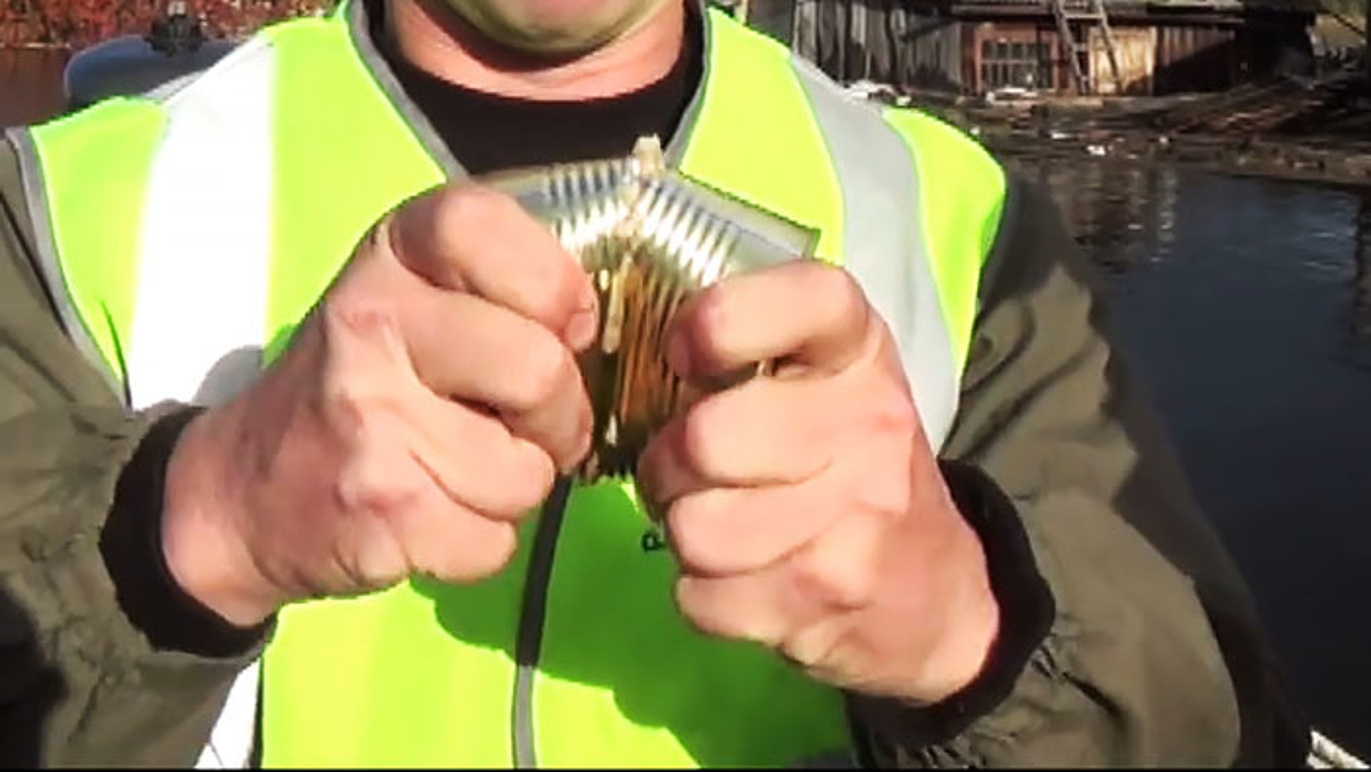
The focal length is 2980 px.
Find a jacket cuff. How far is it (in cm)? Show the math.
Pixel: (1009, 639)
Edge pixels: (927, 745), (1017, 512)
Apparent span = sqrt((1017 - 927)**2 + (745 - 512)**2) = 250 px
Real span ~ 10.5 cm
Distance = focal length * real span / apparent span = 2980 * 10.5 / 250 = 125.2 cm
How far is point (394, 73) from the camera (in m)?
1.62
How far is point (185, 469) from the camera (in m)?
1.22
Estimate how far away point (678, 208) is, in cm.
110.3
